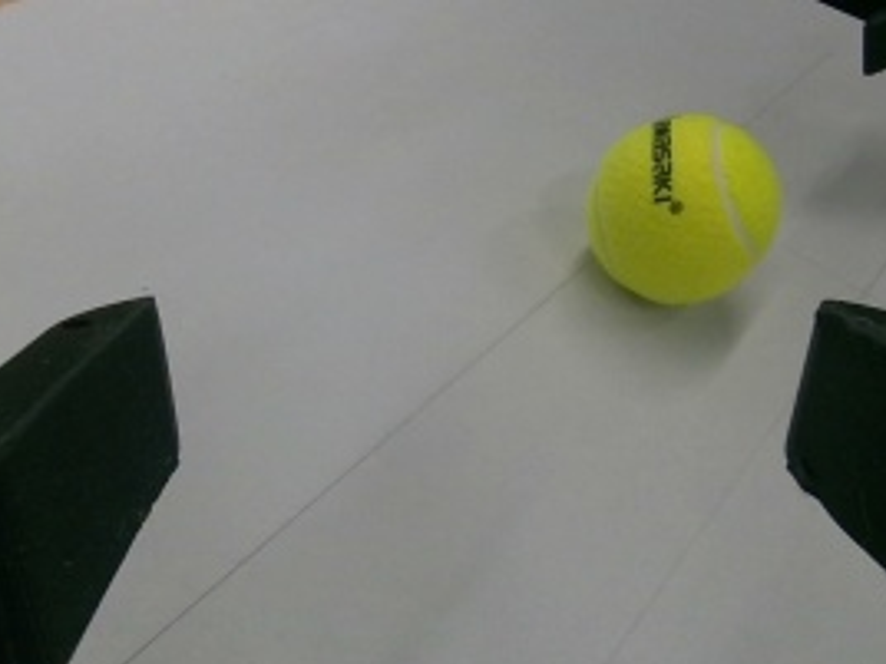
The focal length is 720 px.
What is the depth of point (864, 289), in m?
0.303
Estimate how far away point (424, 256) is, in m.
0.277
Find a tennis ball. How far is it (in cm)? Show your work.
Location: (685, 189)
Edge pixels: (590, 209), (778, 209)
Apparent span = 778 - 590 = 188 px
Real span ≈ 6.2 cm
Depth = focal length * real span / apparent span = 720 * 6.2 / 188 = 23.7 cm
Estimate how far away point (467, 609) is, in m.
0.196
